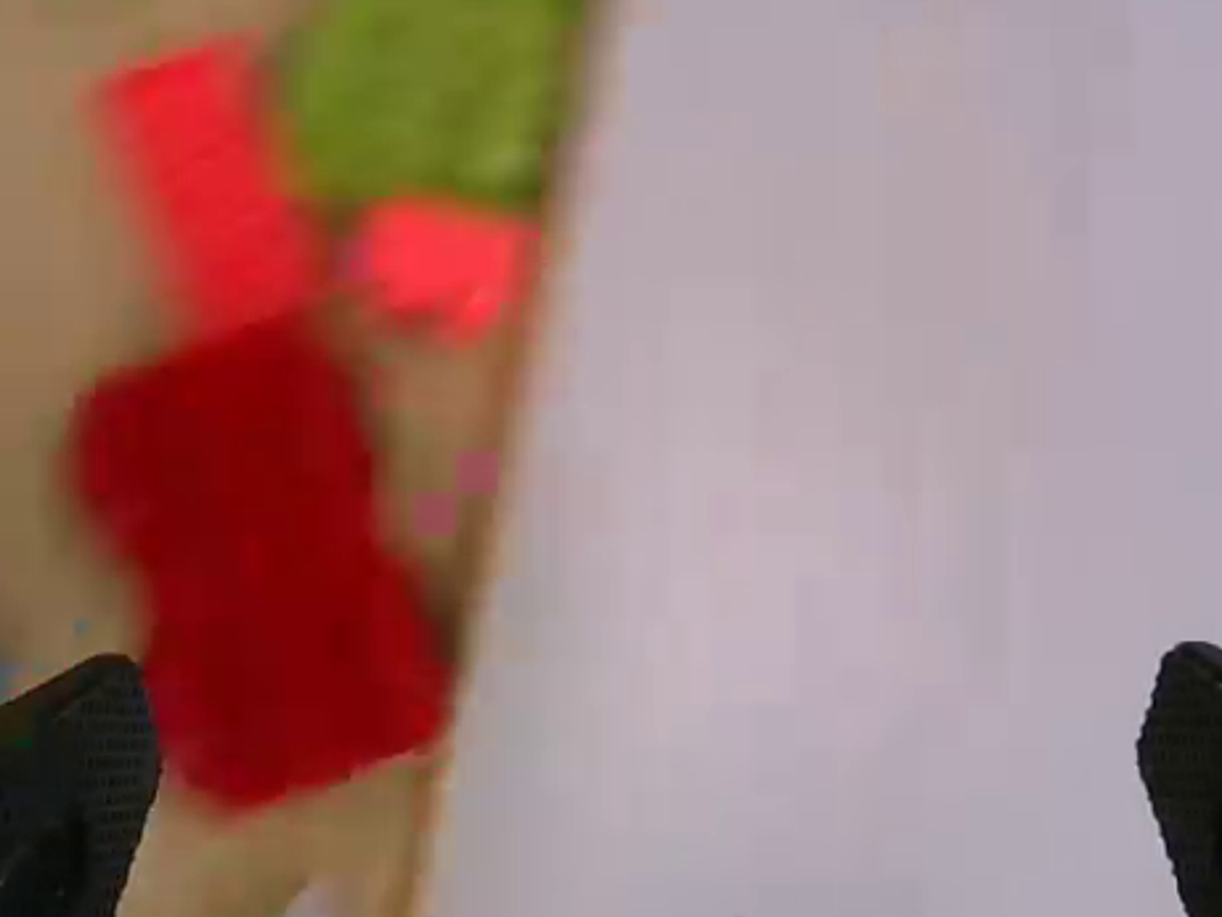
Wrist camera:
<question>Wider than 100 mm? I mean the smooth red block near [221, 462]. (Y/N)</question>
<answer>N</answer>
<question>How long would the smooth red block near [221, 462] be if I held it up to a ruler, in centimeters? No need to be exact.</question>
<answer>Best guess, 10 cm.</answer>
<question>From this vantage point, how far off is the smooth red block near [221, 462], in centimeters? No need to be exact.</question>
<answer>The smooth red block near [221, 462] sits about 22 cm away.</answer>
